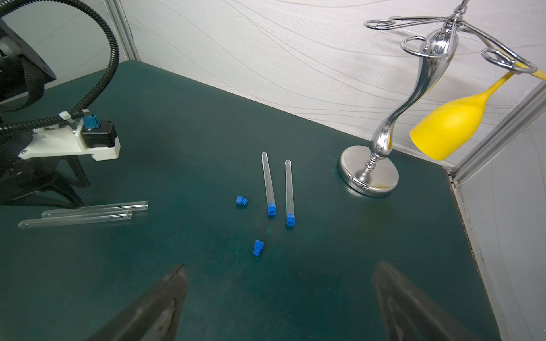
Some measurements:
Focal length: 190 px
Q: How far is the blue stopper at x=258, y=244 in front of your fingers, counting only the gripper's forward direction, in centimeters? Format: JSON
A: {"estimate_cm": 17}
